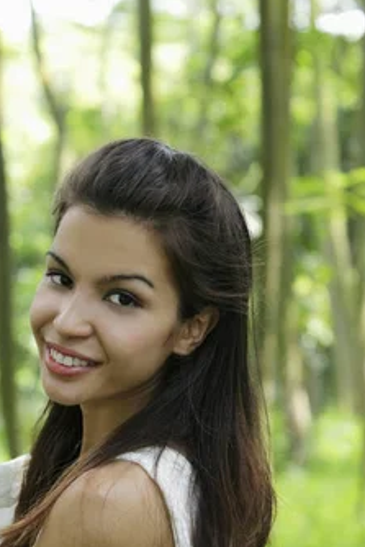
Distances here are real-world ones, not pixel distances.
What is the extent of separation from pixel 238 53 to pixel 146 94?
2.04 m

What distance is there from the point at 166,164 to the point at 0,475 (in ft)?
1.49

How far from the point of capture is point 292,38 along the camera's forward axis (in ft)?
14.6

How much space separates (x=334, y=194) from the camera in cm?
535

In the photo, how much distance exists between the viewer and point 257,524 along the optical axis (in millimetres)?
1540

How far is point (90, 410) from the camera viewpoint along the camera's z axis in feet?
5.28

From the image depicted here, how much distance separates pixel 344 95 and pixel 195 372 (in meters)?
9.10

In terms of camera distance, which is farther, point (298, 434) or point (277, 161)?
point (298, 434)

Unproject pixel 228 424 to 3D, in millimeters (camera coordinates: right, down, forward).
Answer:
(52, 171, 1544)

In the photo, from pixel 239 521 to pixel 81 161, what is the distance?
0.45 m

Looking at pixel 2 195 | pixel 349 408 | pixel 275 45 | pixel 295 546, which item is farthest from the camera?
pixel 349 408

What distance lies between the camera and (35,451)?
1.74 m

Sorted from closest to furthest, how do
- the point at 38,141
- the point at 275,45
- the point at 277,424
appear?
the point at 275,45 < the point at 277,424 < the point at 38,141

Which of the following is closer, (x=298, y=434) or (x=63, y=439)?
(x=63, y=439)

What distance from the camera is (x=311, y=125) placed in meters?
10.4

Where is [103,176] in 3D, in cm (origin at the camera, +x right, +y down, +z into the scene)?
(-9, -11, 151)

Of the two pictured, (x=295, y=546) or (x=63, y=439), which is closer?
(x=63, y=439)

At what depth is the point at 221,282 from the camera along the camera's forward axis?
157 cm

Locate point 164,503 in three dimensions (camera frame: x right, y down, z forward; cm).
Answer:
(-2, 23, 137)

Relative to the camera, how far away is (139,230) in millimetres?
1495

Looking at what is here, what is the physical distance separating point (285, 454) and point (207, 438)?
7233 mm

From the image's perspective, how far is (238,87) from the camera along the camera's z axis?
235 inches

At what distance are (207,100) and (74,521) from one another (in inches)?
257
